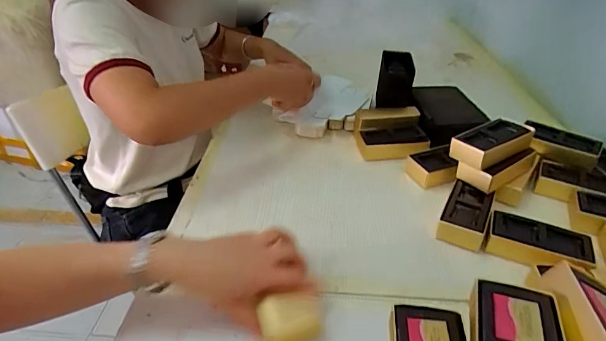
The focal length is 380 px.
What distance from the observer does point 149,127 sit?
0.520 metres

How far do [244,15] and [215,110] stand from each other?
7.919ft

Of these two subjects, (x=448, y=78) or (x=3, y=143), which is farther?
(x=3, y=143)

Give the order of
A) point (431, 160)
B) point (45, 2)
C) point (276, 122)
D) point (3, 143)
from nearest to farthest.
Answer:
point (431, 160)
point (276, 122)
point (45, 2)
point (3, 143)

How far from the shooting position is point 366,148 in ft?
2.211

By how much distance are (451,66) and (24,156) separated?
84.91 inches

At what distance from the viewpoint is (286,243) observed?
1.400 feet

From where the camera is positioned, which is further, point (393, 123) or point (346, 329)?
point (393, 123)

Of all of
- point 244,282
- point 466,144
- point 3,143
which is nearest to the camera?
point 244,282

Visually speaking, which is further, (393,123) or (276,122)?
(276,122)

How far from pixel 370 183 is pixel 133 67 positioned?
41.0 cm

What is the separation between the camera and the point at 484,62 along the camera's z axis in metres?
1.122

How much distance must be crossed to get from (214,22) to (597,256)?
3.164 feet

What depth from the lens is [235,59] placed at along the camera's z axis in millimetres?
1087

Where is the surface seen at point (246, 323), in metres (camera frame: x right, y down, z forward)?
(-0.058, 0.157, 0.396)

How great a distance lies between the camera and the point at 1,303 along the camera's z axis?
350 mm

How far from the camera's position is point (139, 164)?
0.864 m

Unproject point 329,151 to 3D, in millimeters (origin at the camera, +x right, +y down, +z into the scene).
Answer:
(50, -36, 731)

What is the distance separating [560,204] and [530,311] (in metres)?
0.381

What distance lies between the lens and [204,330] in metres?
0.405

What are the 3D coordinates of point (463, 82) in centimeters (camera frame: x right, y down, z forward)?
(47.8, -26.2, 114.3)

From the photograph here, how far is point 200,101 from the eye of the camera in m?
0.539

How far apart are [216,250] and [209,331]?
8.7cm
